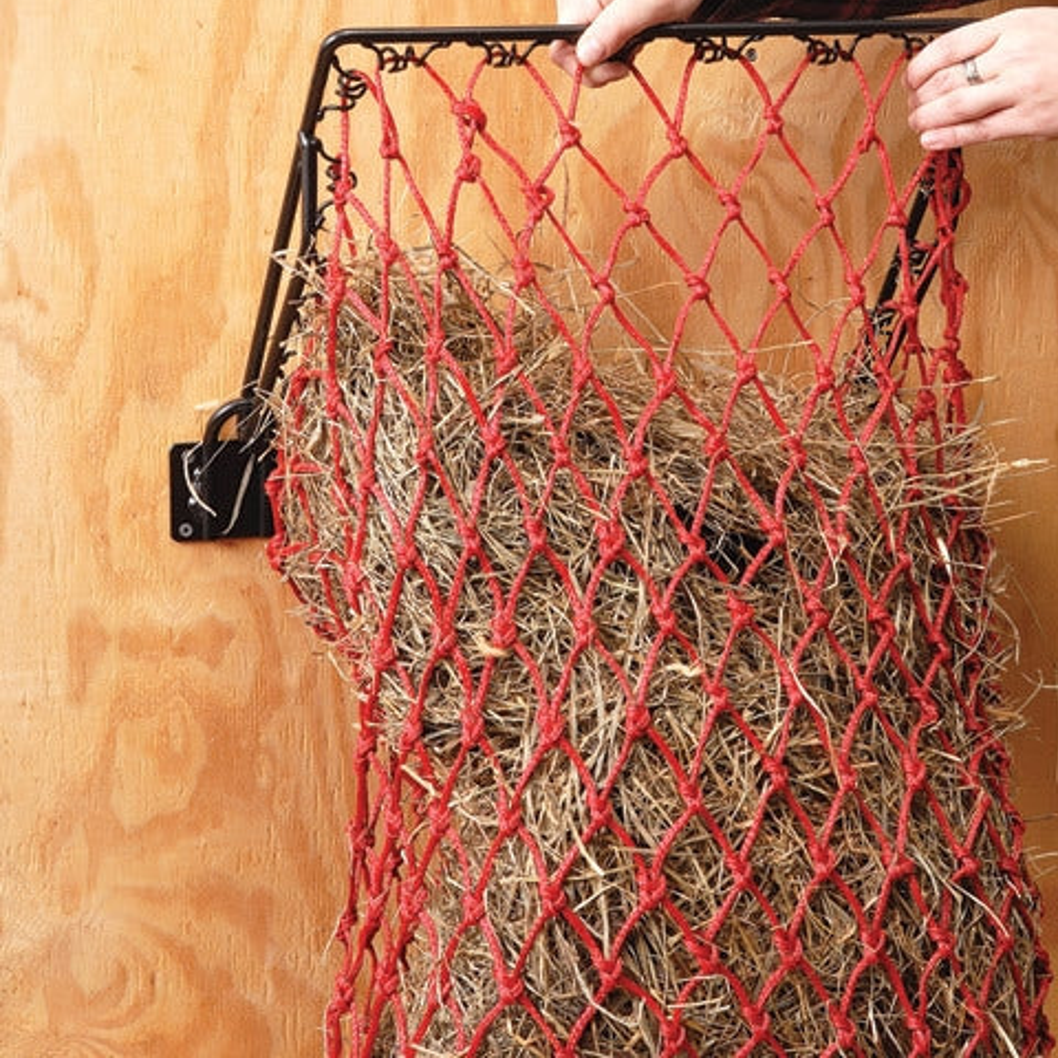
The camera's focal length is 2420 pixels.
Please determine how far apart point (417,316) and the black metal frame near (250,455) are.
about 31.9 cm

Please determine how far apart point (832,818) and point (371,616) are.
about 28.9 cm

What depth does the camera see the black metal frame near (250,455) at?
about 171.6 cm

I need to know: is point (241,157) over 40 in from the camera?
yes

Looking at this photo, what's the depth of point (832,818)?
about 137.8 cm

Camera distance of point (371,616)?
about 140.1 cm

